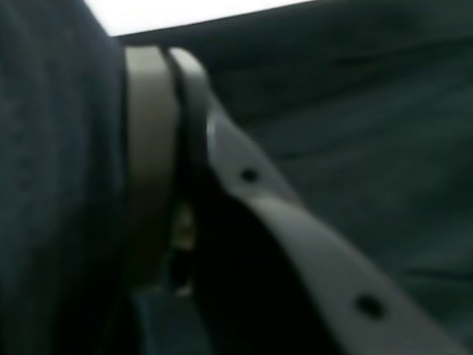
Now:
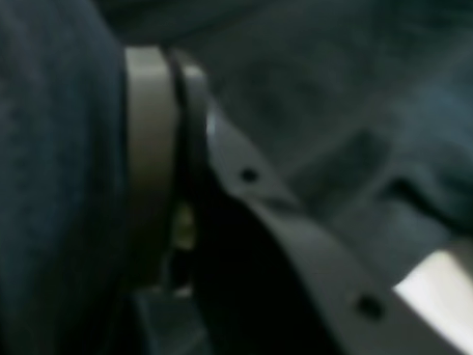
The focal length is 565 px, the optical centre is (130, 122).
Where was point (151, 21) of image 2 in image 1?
[469, 40]
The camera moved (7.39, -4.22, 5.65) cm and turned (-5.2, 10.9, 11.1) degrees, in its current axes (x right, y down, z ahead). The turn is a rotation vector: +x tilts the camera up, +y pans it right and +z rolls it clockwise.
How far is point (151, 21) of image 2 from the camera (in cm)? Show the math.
In image 1: (469, 40)
Lens distortion: small
Corrected for the turn = (469, 40) rotated by (5.2, -10.9, -11.1) degrees = (318, -54)
Disparity in x = 318 − 151 = 167 px
Pixels from centre = 318 − 130 = 188 px
Depth = (focal length × move right − pixels from centre × move ahead) / disparity = (565 × 7.39 − 188 × 5.65) / 167 = (4175.35 − 1062.2) / 167 = 3113.15 / 167 = 18.6 cm
